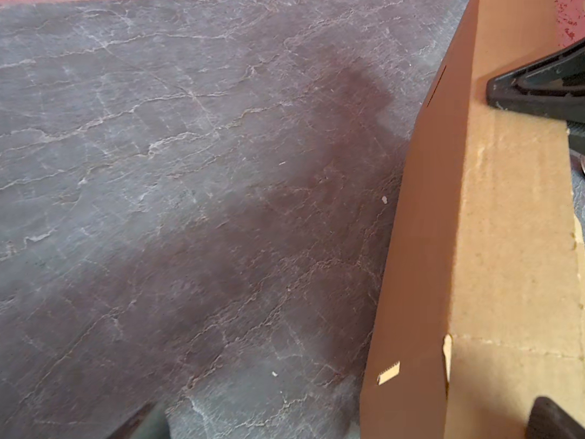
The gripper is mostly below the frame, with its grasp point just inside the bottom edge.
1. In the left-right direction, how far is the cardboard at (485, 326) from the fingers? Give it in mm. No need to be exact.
right by 45
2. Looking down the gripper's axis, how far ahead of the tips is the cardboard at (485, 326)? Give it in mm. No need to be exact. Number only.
26
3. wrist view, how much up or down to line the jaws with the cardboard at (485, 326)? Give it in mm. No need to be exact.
up by 6
